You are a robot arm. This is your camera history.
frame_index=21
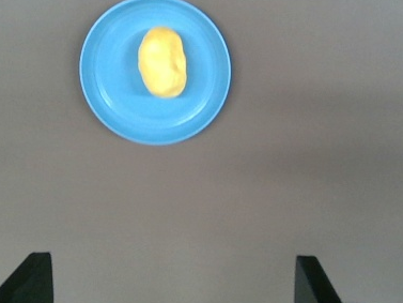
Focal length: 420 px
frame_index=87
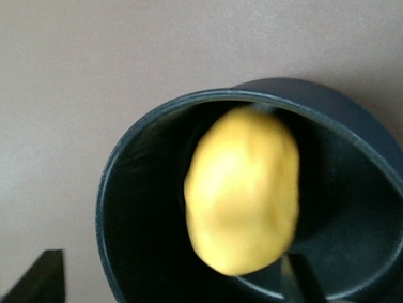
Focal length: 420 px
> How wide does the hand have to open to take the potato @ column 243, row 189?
Roughly 5.8 centimetres
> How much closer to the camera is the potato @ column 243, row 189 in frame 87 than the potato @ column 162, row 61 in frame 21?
30.8 centimetres
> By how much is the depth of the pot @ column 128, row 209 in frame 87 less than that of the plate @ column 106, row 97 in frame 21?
32.2 centimetres
